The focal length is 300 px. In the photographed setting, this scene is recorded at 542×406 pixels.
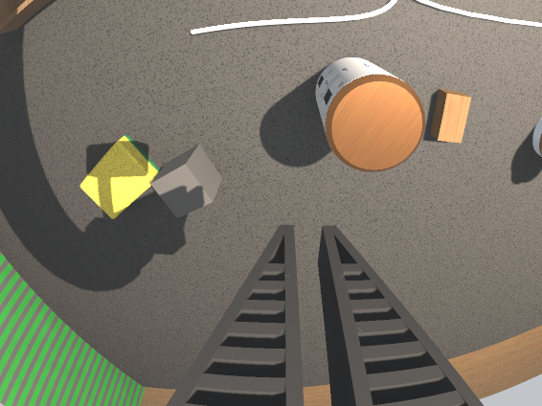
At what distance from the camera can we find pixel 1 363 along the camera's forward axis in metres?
0.40

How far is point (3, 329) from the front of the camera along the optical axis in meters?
0.44

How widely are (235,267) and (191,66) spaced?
283mm

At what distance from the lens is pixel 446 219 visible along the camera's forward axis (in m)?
0.36

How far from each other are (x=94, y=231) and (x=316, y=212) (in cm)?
34.1

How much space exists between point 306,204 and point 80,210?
0.34 meters

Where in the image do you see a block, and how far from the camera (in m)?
(450, 116), 0.266 m

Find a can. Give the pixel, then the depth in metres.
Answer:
(369, 115), 0.189 metres

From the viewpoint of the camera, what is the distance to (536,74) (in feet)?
0.77

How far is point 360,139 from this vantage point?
0.20 m

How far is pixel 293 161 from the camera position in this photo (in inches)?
13.13

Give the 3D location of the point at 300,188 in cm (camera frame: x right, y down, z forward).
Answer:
(3.4, -1.7, 35.2)

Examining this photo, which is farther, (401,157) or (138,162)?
(138,162)

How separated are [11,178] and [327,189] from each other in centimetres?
50.8

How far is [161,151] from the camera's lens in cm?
33.7

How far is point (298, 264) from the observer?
16.66 inches

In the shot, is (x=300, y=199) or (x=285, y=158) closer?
(x=285, y=158)

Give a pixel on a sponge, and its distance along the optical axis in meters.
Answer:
(120, 176), 0.330 meters

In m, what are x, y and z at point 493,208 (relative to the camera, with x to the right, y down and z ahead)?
(0.316, 0.007, 0.346)

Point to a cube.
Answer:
(188, 182)

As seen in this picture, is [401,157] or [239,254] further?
[239,254]
